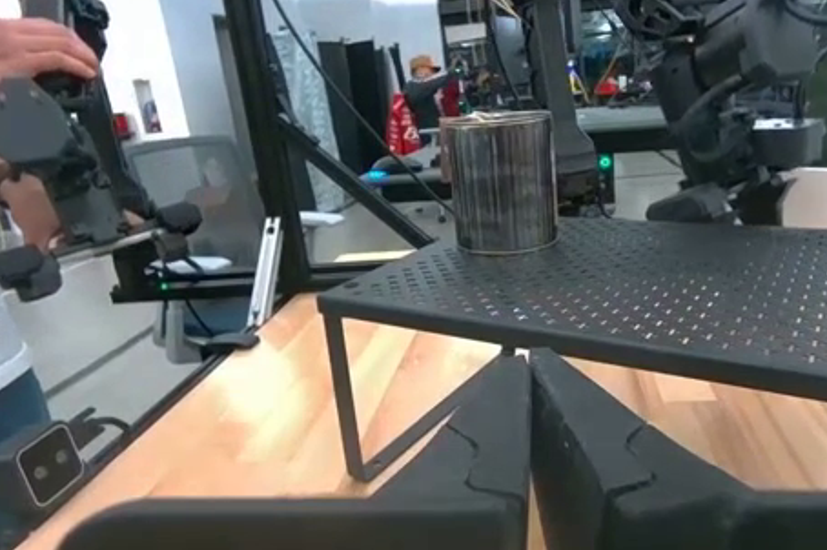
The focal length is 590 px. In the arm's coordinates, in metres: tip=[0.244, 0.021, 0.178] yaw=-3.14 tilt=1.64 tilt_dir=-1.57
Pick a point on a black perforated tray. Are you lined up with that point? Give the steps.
Black perforated tray: pixel (807, 314)
Going straight down, the gripper lands: below the image
Error right in the image ~ 0.136 m
Error up in the image ~ 0.153 m
Image right, in the arm's axes = (cos(yaw), sin(yaw)) = (cos(-3.14), sin(-3.14)) = (-1.000, -0.002)
Image up, in the arm's axes = (-sin(yaw), cos(yaw)) = (0.002, -1.000)
Move = error right * image right + error up * image up = 0.136 * (-1.000, -0.002) + 0.153 * (0.002, -1.000) = (-0.136, -0.153) m
Target = tip + move = (0.244, 0.021) + (-0.136, -0.153) = (0.108, -0.132) m
Distance to move = sqrt((-0.136)**2 + (-0.153)**2) = 0.205 m
Lined up (within 0.02 m)? 0.205 >= 0.02, so no
